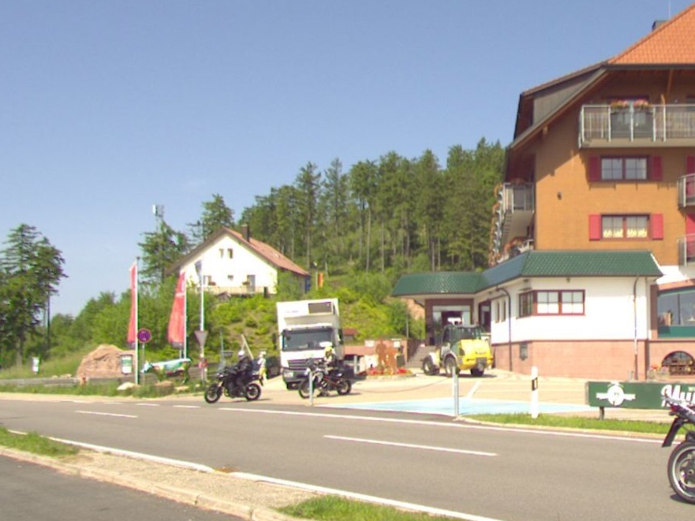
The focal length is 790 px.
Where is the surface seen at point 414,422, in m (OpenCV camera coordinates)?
(1.55, 3.63, 17.95)

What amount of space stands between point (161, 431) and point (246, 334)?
180 feet

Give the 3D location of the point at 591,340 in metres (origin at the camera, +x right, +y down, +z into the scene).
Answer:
(11.71, 3.69, 36.45)

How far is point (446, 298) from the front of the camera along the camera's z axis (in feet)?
153

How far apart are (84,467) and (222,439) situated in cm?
438

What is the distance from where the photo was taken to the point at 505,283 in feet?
128

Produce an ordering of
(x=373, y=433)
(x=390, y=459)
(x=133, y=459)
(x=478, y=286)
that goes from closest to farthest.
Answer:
(x=390, y=459)
(x=133, y=459)
(x=373, y=433)
(x=478, y=286)

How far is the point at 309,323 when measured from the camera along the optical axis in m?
34.9

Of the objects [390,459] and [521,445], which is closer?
[390,459]

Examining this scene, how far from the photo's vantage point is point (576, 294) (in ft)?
122

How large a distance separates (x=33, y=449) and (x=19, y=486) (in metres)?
3.02

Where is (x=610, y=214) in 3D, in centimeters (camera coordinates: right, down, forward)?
(1314, -229, 3827)

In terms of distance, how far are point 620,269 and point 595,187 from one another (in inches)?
184

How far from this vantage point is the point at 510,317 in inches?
1593

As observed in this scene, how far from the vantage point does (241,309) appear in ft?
243

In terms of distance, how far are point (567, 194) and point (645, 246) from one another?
4679 mm

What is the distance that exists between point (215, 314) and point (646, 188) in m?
45.7

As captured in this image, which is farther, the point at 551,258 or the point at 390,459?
the point at 551,258

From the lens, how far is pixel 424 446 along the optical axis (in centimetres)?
1253

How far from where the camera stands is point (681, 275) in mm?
37356

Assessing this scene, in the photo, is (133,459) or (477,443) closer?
(133,459)

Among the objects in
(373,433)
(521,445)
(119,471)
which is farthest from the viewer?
(373,433)

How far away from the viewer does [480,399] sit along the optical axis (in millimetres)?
26478
